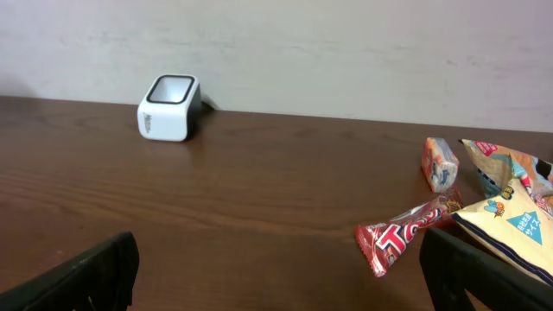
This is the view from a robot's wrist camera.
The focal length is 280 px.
Out of the surface at (12, 248) and the surface at (260, 106), the one further from the camera is the surface at (260, 106).
By my estimate, the surface at (308, 35) is 53.7 centimeters from the camera.
From where the picture was taken, the surface at (395, 149) is about 48.2 centimeters away.
In camera coordinates, the surface at (429, 161) has a depth of 42.5 centimeters.
The distance from the surface at (150, 284) to the surface at (50, 253) is 12.0 centimeters.
The straight-line distance between the surface at (260, 106) and the surface at (429, 161) is 34.8 centimeters.
Seen from the camera, the surface at (150, 284) lies at a depth of 26.0 centimeters.
